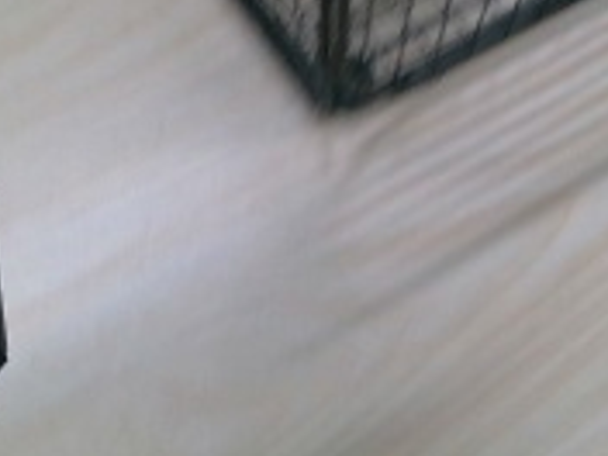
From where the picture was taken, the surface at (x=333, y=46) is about 7.7 in away.
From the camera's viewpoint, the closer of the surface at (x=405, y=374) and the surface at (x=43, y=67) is the surface at (x=405, y=374).
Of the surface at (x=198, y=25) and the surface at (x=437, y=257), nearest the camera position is the surface at (x=437, y=257).
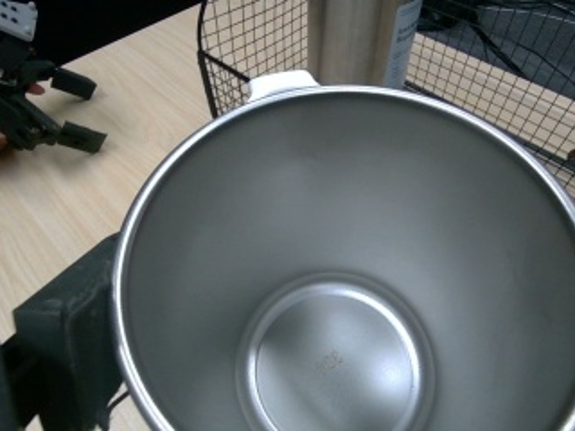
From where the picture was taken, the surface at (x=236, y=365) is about 3.9 in away.
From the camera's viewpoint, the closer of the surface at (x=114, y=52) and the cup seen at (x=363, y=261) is the cup seen at (x=363, y=261).
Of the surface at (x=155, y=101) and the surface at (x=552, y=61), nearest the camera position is the surface at (x=155, y=101).
